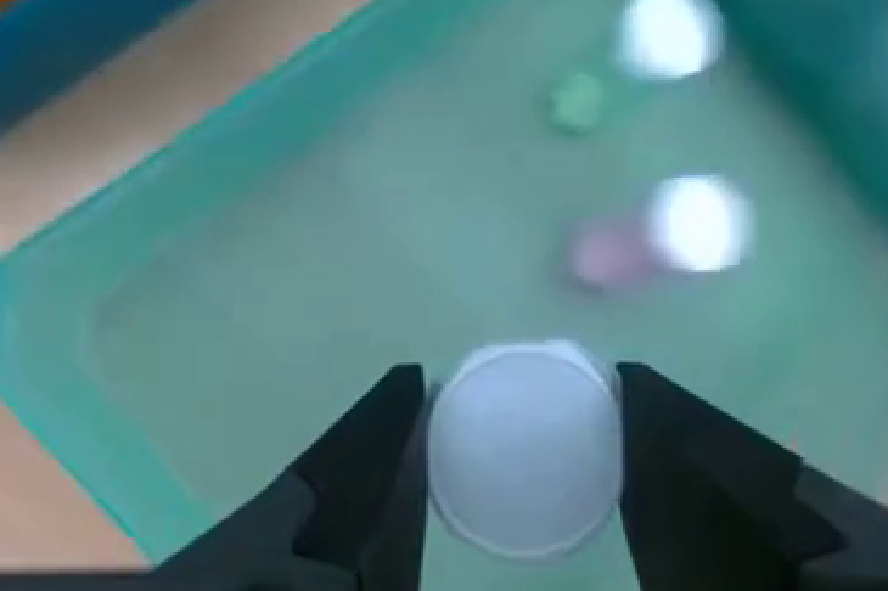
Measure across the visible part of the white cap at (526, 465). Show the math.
Physical size ≈ 2.5 cm
Endpoints: (526, 344), (526, 558)
Size in the image = 558 - 344 = 214 px
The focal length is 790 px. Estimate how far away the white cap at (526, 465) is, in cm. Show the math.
Depth = focal length · physical size / size in the image = 790 · 2.5 / 214 = 9.2 cm
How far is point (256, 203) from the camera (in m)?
0.231
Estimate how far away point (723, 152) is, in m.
0.278
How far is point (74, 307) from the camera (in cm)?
21.4
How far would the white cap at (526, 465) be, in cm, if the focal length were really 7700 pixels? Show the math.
Depth = focal length · physical size / size in the image = 7700 · 2.5 / 214 = 90.0 cm
